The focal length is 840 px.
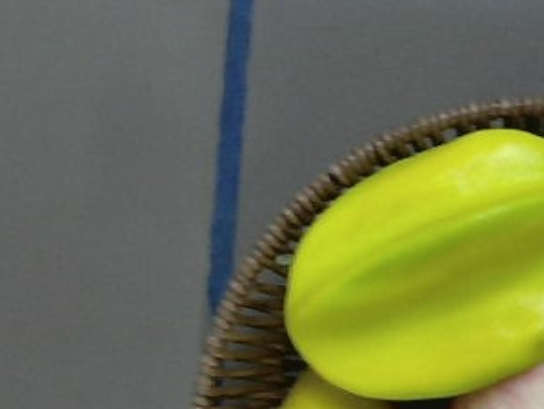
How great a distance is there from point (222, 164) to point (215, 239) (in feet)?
0.095

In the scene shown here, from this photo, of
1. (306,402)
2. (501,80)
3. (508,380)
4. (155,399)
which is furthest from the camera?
(155,399)

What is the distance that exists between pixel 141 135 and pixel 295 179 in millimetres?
65

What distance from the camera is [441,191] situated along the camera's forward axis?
0.799 ft

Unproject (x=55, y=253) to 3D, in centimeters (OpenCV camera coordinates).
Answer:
(-8.7, 2.0, 34.0)

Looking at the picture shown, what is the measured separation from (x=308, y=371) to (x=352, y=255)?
61 millimetres

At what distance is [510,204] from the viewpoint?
232mm

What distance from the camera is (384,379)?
0.247m

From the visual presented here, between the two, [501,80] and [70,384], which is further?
[70,384]

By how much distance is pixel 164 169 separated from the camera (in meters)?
0.332

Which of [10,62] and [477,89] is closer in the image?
[477,89]

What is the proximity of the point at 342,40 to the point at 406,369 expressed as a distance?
13.3 centimetres

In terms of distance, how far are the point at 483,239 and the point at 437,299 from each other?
22 millimetres

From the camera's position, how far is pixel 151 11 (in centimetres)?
33.2

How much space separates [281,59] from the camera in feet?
1.061

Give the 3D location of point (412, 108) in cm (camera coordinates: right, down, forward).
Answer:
(5.3, -3.6, 31.5)

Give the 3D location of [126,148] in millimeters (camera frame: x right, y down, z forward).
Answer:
(-58, -23, 335)

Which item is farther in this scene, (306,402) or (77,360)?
(77,360)

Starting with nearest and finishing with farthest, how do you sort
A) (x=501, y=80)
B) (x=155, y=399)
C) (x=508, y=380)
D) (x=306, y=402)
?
(x=508, y=380) < (x=306, y=402) < (x=501, y=80) < (x=155, y=399)

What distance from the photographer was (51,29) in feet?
1.114

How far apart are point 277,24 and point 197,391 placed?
0.459 ft

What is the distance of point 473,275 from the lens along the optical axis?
23.8 centimetres

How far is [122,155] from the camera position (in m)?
0.335
